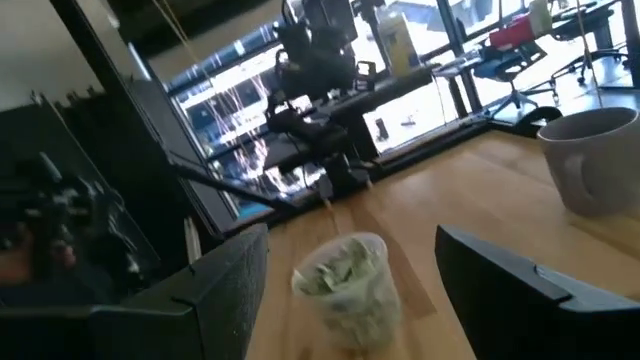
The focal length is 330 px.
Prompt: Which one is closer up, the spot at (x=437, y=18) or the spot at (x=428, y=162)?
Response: the spot at (x=428, y=162)

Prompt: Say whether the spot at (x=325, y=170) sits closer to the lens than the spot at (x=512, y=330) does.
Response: no

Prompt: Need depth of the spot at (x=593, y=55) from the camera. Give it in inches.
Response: 107.0 inches

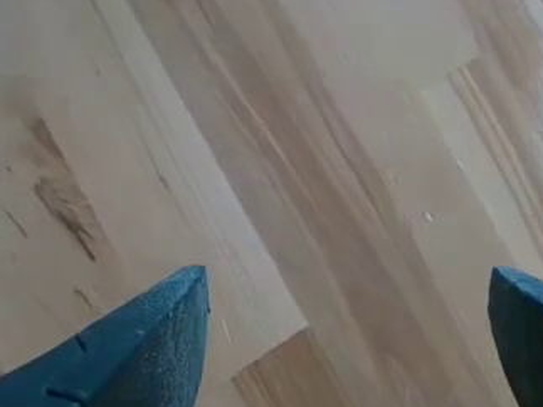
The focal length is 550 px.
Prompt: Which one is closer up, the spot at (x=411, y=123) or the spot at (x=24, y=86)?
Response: the spot at (x=24, y=86)

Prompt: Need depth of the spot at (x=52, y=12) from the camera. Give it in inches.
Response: 7.5 inches

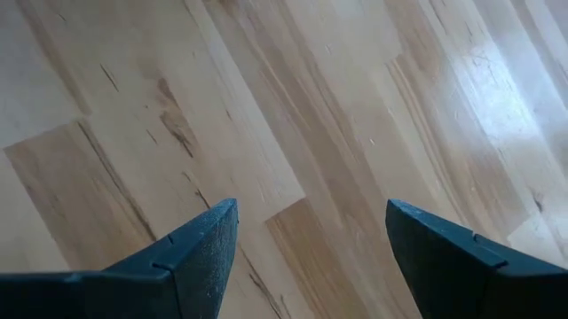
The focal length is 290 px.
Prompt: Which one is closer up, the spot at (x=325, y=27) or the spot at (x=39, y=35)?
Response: the spot at (x=39, y=35)

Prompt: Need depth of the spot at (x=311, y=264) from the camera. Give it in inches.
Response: 7.2 inches

